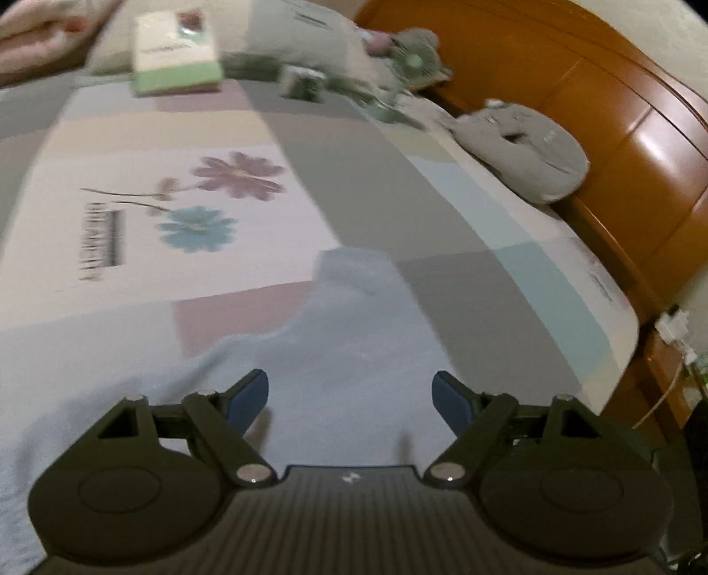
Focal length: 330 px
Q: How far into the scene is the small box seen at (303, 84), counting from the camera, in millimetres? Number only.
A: 557
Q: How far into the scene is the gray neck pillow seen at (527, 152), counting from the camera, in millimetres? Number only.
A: 690
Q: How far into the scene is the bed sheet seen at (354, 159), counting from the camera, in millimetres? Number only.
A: 484
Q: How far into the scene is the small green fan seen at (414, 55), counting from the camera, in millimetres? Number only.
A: 581
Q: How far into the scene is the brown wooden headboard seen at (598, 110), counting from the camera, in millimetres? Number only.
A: 626
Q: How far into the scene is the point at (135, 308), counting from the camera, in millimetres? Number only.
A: 212
